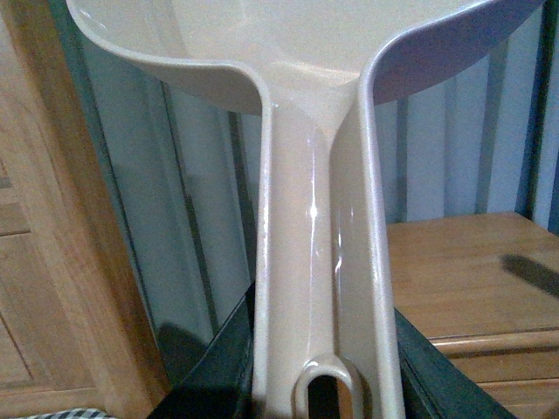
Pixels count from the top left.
Give the range difference of the surface at [88, 144] relative to the beige dustpan near [314, 175]. Give it in millimetres. Number only. If something is missing from the image, reply "missing". Answer: 272
Locate a wooden panel and estimate the distance from the camera (millimetres). If something is missing from the image, reply "missing". Answer: [44, 263], 368 mm
